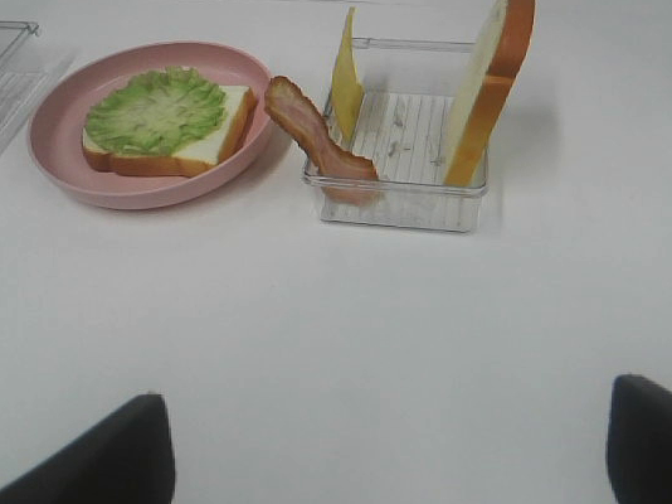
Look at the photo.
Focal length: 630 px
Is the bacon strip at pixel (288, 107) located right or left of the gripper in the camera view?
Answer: left
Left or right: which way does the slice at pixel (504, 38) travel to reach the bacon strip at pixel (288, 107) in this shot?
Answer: left
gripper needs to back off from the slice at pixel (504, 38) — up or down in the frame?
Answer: down
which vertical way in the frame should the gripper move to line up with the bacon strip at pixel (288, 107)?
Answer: up
